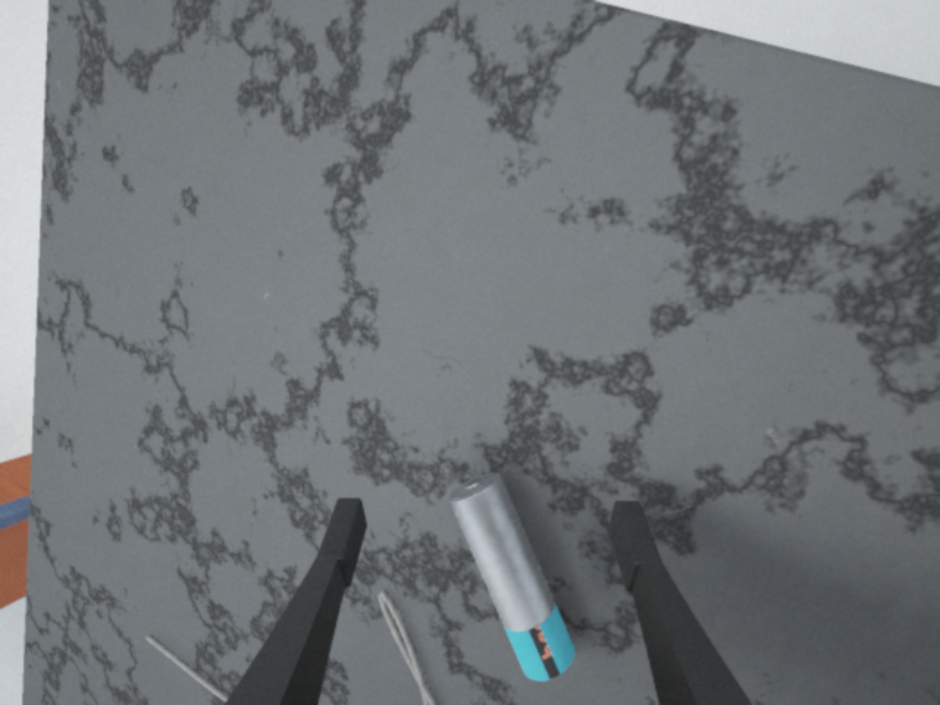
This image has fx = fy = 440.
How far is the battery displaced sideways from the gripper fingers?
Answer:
Right 1.0 centimeters
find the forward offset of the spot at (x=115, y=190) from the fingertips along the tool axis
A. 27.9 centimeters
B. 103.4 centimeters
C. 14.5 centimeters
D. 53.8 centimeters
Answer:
C
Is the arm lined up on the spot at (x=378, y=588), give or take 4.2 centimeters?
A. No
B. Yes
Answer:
A
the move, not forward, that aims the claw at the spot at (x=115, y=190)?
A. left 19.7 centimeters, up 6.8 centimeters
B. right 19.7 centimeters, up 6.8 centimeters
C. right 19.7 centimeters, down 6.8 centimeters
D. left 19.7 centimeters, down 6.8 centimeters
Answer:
A
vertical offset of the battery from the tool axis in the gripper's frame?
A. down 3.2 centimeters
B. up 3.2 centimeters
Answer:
A
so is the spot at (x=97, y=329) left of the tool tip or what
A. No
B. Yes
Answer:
B
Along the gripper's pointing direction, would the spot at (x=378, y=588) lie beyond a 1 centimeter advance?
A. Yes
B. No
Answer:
A
